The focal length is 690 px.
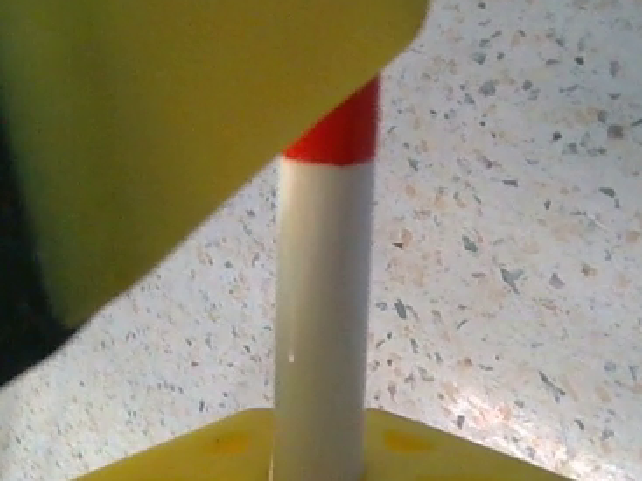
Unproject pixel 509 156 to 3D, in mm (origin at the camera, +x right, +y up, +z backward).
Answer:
(41, 18, -147)

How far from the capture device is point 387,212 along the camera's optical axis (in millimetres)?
172

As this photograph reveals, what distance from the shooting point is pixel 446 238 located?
16.1cm

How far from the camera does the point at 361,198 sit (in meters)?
0.062

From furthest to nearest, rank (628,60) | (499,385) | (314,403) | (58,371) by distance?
(58,371) → (499,385) → (628,60) → (314,403)

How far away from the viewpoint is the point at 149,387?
0.261 m

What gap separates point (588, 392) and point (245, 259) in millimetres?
108

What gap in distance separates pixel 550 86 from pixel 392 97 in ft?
0.132

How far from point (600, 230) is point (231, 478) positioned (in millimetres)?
95

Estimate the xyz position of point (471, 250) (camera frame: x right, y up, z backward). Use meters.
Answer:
(0.034, -0.002, -0.157)

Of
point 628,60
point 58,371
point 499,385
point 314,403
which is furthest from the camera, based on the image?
point 58,371

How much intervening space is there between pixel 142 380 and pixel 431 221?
0.491 ft

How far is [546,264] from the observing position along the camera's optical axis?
0.145 metres

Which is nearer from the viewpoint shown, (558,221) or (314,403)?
(314,403)

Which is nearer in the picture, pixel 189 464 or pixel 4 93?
pixel 4 93

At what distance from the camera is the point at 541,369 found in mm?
150

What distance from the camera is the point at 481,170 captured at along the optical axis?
0.500 ft

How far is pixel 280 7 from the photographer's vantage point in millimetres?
42

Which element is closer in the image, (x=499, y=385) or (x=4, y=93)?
(x=4, y=93)

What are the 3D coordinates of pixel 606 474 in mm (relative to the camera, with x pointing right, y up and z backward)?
(58, -47, -143)

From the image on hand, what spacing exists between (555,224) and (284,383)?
0.303ft

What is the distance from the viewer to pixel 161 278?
0.247 m

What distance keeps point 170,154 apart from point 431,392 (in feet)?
0.474
